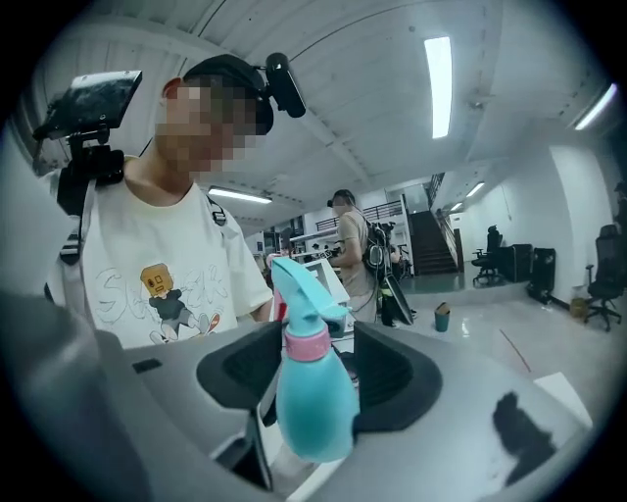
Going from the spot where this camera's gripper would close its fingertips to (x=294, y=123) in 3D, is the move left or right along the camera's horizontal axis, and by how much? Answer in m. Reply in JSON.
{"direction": "left", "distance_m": 0.272}

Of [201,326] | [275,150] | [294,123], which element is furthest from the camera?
[275,150]

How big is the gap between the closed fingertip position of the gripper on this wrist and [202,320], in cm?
19.1

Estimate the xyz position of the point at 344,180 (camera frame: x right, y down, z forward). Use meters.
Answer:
(0.609, -1.604, 3.116)

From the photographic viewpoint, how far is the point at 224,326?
0.705ft

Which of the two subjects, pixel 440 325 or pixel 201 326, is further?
pixel 440 325

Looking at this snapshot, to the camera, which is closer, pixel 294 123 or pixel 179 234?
pixel 179 234

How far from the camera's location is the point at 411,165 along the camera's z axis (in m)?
2.500

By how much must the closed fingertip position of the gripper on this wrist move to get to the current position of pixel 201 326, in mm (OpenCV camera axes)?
(-168, 58, 71)

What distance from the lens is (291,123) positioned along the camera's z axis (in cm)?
146.3

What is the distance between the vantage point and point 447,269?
155.12 inches

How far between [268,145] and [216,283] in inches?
89.91

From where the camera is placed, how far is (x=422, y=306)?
256.2 cm

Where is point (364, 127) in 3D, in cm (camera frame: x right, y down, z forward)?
(63.9, -166.9, 159.8)

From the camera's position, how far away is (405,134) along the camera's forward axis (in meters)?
1.689

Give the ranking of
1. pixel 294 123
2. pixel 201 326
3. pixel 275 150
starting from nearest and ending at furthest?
pixel 201 326, pixel 294 123, pixel 275 150

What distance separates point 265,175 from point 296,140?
98.9 centimetres

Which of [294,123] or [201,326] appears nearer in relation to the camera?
[201,326]

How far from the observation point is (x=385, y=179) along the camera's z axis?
2.914m

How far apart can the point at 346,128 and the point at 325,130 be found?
1.043ft

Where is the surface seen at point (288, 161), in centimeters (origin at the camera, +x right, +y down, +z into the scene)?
(-47.8, -151.8, 222.6)

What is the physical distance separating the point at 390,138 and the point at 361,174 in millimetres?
890

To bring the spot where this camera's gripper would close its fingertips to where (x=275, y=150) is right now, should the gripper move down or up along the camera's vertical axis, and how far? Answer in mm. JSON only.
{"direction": "up", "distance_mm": 1578}

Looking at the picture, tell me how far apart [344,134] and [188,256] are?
2.305 meters

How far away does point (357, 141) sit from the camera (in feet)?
6.251

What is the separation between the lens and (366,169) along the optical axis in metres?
2.699
